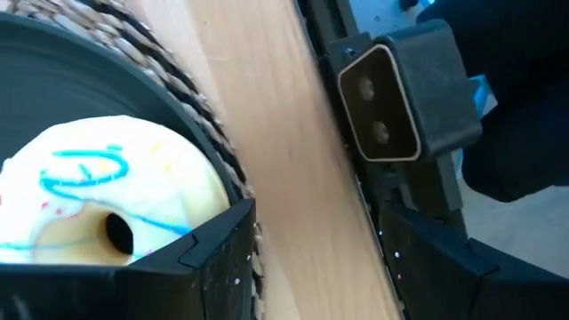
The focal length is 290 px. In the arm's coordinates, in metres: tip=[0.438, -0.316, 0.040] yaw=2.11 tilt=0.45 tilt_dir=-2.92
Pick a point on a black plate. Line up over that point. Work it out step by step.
Black plate: at (68, 81)
Where the gripper would land: (303, 208)
Gap right in the picture ≈ -0.091 m
Gap up in the picture ≈ 0.050 m
Picture right, in the arm's axes = (cos(yaw), sin(yaw)) = (cos(2.11), sin(2.11)) = (-0.513, 0.858)
Picture up, in the arm's axes = (-sin(yaw), cos(yaw)) = (-0.858, -0.513)
Move = gap right * picture right + gap up * picture up = -0.091 * (-0.513, 0.858) + 0.050 * (-0.858, -0.513) = (0.004, -0.104) m
New position = tip + move = (0.438, -0.316) + (0.004, -0.104) = (0.442, -0.420) m
Distance to move = sqrt(0.004^2 + (-0.104)^2) = 0.104 m
Already lined up (within 0.02 m)? 0.104 >= 0.02, so no
